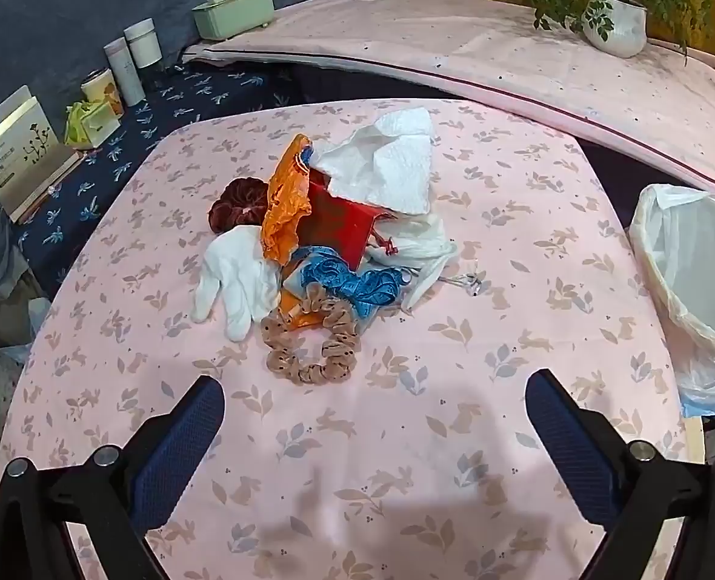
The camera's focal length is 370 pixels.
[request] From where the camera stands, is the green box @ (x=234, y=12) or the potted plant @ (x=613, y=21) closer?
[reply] the potted plant
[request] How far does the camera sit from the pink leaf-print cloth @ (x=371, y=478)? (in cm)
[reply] 23 cm
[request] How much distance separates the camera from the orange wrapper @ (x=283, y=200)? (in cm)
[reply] 27 cm
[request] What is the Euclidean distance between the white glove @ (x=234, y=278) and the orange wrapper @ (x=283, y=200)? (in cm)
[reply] 9 cm
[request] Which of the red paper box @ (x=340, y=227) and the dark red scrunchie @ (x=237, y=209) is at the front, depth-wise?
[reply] the red paper box
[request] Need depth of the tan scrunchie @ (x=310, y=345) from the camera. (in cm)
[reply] 30 cm
